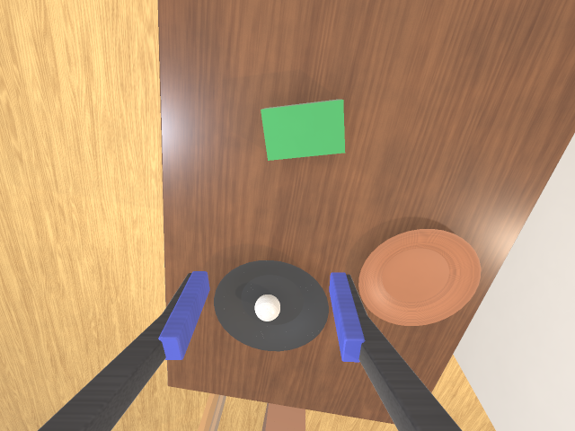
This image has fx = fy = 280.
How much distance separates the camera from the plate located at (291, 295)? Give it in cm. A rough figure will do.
45
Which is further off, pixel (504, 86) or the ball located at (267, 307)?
ball located at (267, 307)
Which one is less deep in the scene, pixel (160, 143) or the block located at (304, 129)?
block located at (304, 129)
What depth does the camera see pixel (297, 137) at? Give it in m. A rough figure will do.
0.32
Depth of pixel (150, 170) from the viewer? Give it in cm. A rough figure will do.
131
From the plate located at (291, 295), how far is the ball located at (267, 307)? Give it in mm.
49
